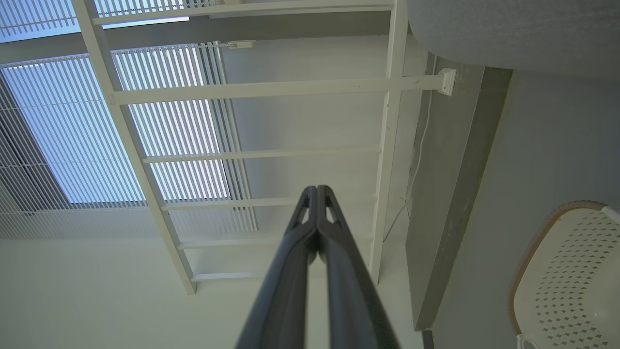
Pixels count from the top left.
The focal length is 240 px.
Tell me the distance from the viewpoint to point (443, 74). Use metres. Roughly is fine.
It's roughly 0.63 m from the lens.
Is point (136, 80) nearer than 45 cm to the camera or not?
No
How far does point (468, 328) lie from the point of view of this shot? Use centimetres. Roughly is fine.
I'd estimate 72 cm.
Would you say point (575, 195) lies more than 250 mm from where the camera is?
Yes
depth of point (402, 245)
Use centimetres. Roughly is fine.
Roughly 109 cm.
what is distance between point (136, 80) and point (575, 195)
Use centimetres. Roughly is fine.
It comes to 114 cm.
